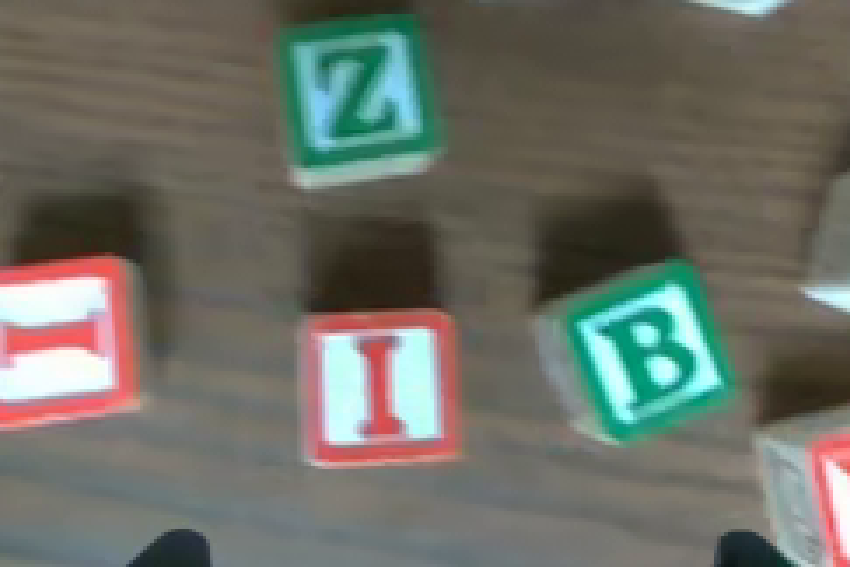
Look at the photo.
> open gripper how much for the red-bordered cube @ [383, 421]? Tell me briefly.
Just about 31 mm.
